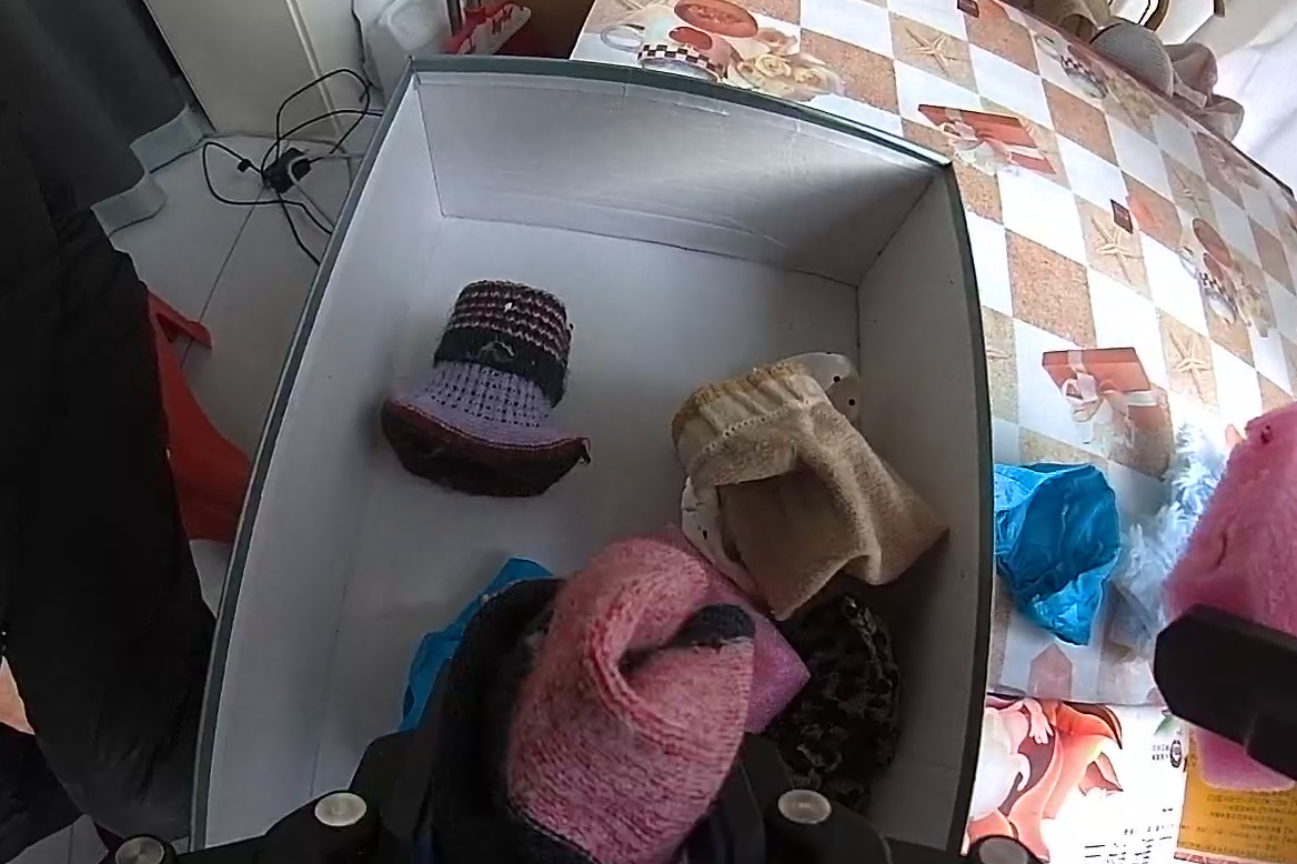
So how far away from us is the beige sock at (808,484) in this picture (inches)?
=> 7.4 inches
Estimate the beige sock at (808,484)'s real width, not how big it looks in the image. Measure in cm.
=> 5.2 centimetres
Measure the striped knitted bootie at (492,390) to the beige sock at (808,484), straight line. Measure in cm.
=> 10.7 centimetres
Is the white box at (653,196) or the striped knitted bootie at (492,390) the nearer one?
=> the striped knitted bootie
